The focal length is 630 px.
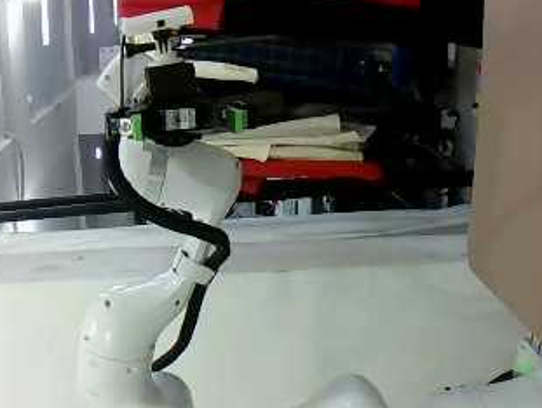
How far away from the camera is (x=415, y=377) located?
2.181 meters

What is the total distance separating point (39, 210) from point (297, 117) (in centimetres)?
94.6

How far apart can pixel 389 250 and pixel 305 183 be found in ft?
1.465

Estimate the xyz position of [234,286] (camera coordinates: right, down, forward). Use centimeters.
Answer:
(-11.6, 26.2, 199.6)

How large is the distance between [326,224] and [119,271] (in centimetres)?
84.9

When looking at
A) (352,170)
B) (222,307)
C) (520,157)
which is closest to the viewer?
(520,157)

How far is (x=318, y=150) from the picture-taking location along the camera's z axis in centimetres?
211.3

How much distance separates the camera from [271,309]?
2036 mm

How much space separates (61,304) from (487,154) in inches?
55.28

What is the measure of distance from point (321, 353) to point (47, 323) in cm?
91.3

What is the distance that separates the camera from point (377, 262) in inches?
81.06

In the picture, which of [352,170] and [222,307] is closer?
[222,307]

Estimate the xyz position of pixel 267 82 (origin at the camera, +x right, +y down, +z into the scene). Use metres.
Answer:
(-0.009, -0.364, 1.876)

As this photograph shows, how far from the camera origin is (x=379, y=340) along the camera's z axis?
211.7 cm

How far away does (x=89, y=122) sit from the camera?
5.622m

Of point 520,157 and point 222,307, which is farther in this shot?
point 222,307

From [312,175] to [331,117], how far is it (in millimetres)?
265

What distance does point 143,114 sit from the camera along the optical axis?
2.124 feet

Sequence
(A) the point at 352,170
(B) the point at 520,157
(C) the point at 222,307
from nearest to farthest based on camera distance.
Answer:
(B) the point at 520,157
(C) the point at 222,307
(A) the point at 352,170

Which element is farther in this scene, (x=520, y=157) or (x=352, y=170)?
(x=352, y=170)

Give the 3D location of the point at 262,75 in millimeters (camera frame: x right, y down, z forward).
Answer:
(-25, -382, 1863)

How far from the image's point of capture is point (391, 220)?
2483 millimetres

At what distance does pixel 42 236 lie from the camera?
2413mm
